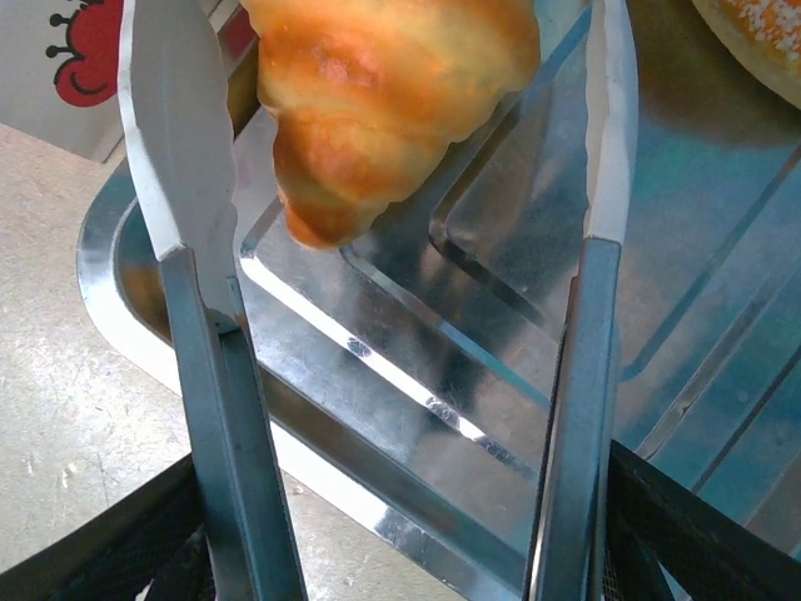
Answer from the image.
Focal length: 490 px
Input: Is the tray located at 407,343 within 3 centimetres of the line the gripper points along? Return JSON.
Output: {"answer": true}
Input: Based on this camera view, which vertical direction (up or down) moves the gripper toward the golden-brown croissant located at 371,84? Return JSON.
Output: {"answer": "up"}
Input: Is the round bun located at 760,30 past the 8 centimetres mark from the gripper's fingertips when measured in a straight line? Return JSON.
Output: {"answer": true}
